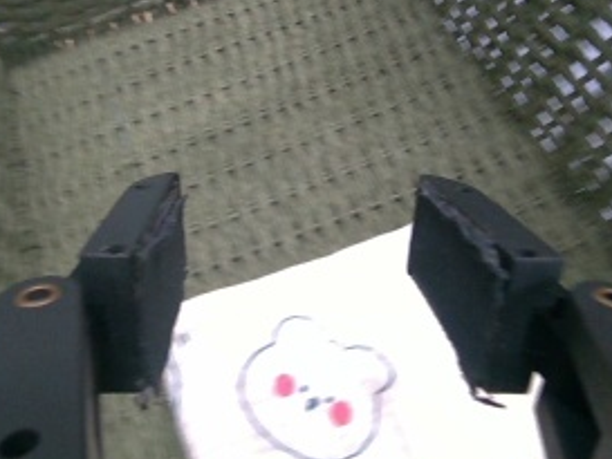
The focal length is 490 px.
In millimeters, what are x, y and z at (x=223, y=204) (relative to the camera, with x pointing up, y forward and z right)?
(12, 241, -42)

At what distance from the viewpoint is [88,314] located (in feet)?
0.246

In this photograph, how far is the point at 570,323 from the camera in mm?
71

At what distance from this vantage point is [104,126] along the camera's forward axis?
264 mm

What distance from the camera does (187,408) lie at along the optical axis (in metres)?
0.185

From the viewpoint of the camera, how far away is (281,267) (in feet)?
0.742

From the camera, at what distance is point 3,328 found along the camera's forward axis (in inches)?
2.57

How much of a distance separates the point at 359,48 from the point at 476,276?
225mm

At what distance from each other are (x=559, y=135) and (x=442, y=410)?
0.440 ft

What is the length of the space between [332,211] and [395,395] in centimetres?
9.0

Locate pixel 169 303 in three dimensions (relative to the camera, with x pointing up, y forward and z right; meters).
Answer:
(-0.014, 0.091, -0.026)

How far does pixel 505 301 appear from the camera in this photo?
77mm

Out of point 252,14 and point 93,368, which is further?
point 252,14

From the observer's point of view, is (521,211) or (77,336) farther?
(521,211)

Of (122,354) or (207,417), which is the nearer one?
(122,354)

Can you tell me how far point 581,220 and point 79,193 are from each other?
0.803ft

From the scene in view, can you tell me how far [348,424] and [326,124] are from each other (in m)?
0.149

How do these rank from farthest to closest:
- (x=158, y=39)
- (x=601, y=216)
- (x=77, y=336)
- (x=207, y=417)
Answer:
(x=158, y=39)
(x=601, y=216)
(x=207, y=417)
(x=77, y=336)

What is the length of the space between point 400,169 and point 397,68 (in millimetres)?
64

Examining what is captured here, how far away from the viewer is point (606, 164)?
208 mm

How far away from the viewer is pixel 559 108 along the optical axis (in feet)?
0.726

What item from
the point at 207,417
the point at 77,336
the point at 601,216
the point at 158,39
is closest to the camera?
the point at 77,336

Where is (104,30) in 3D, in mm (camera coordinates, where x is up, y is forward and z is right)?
(125, 293, -126)
